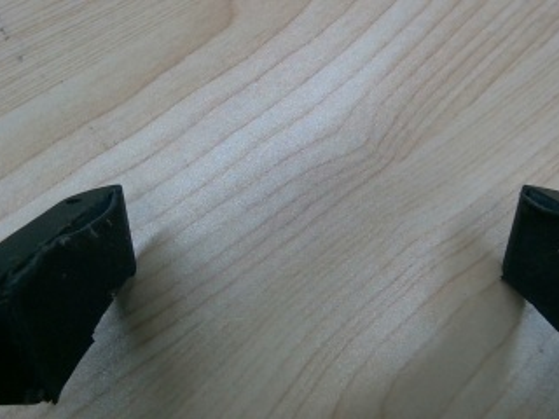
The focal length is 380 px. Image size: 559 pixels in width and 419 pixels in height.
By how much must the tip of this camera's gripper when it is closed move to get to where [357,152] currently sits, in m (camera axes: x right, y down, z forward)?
(0.009, -0.018, -0.004)

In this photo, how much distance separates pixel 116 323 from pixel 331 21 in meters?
0.11

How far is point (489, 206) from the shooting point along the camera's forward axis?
3.94 inches

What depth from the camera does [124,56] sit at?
12.2 centimetres

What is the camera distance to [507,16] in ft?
0.41

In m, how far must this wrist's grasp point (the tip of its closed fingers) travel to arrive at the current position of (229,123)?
0.04

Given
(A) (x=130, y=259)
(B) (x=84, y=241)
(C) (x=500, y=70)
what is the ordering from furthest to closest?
(C) (x=500, y=70) → (A) (x=130, y=259) → (B) (x=84, y=241)

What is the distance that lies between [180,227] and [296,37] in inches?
2.87

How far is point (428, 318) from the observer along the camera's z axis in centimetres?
8.9

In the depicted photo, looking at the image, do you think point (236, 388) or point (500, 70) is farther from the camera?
point (500, 70)

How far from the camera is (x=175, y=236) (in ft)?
0.32

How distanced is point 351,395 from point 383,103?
80 mm

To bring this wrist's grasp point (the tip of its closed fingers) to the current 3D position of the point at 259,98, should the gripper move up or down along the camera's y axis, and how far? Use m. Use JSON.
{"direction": "up", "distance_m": 0.036}

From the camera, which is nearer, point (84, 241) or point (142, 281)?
point (84, 241)

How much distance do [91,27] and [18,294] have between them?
0.346 ft

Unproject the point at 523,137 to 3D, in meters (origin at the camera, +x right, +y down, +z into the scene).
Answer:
(0.071, -0.021, 0.108)

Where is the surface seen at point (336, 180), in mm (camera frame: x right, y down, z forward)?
(16, -8, 104)

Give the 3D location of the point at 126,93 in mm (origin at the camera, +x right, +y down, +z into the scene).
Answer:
(-46, -35, 116)

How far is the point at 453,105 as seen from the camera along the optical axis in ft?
0.37

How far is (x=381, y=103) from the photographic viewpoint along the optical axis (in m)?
0.11

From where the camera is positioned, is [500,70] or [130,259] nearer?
[130,259]

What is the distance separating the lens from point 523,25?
125 mm

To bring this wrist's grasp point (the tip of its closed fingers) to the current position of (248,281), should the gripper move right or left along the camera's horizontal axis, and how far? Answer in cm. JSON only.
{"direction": "left", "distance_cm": 2.1}

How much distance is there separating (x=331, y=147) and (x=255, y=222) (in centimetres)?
3.1

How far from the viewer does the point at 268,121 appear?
0.11 m

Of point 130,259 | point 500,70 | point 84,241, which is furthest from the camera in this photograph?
point 500,70

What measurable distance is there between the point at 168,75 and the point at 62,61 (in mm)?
35
